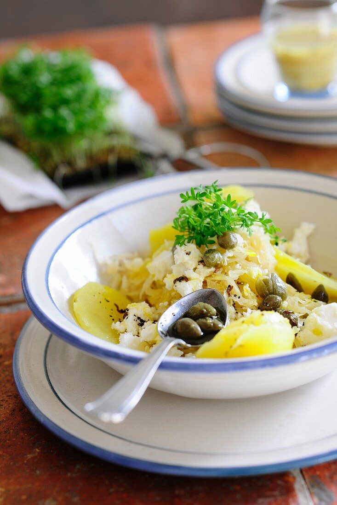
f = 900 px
In terms of depth, which comes first from the camera: the silver spoon at column 151, row 363 or the green garnish at column 214, row 217?
Options: the silver spoon | the green garnish

the silver spoon

Let me know the depth of the caper at column 201, row 311.
Options: 109.3 cm | 50.9 cm

50.9 cm

Need depth of the boiled potato wedge at column 250, row 338 from the camera.
Options: 131.1 cm | 27.2 cm | 77.6 cm | 46.0 cm

46.0 cm

I'm checking: the spot at pixel column 43, row 300 further than 30 cm from the camera?
Options: Yes | No

Yes

From the camera, how far is the spot at pixel column 178, row 313?
Options: 125.7 cm | 195.5 cm | 80.8 cm | 51.9 cm

51.9 cm

Can you tell me whether the spot at pixel column 313, row 124 or the spot at pixel column 289, row 225 is closer to the camera?
Options: the spot at pixel column 313, row 124 | the spot at pixel column 289, row 225

the spot at pixel column 289, row 225

